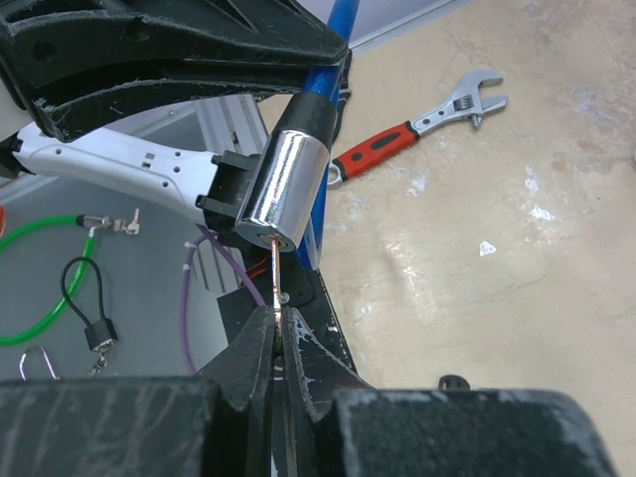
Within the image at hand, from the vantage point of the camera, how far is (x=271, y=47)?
16.6 centimetres

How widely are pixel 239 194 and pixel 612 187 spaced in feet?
1.286

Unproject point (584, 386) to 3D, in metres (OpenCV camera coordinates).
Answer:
(0.246, 0.137, 0.414)

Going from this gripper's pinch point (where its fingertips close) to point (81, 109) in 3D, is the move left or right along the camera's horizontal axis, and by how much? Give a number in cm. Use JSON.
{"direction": "left", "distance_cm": 8.1}

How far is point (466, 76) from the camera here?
0.558 metres

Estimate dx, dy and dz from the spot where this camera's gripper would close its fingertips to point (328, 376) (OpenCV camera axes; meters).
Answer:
(0.015, -0.001, -0.063)

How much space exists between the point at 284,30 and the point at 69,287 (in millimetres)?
544

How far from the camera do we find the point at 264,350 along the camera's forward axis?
0.098 meters

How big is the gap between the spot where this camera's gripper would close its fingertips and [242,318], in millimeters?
374

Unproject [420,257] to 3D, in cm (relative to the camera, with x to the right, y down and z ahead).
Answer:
(11.4, 2.2, 49.6)

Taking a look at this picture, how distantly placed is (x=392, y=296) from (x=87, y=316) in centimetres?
39.7

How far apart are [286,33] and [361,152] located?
384 millimetres

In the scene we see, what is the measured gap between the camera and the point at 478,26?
60.1cm

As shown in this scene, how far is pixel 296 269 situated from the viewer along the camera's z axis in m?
0.510

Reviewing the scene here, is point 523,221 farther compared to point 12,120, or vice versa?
point 523,221

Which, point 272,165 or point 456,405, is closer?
point 456,405

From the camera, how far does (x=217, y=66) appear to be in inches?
6.87

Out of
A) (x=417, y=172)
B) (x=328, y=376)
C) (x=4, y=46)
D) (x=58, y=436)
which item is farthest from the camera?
(x=417, y=172)

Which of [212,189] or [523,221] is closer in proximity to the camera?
[212,189]

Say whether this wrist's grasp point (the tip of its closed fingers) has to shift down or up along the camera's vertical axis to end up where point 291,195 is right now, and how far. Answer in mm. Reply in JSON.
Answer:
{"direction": "up", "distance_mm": 43}

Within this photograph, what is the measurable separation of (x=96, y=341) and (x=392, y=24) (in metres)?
0.610

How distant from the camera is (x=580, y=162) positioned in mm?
496

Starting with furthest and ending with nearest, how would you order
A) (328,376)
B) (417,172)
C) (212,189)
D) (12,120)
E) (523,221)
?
(417,172), (523,221), (212,189), (12,120), (328,376)

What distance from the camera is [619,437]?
0.394 meters

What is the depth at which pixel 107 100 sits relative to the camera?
169 millimetres

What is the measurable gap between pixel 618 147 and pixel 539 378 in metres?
0.269

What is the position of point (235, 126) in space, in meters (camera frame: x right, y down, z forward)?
(-0.123, -0.164, 0.630)
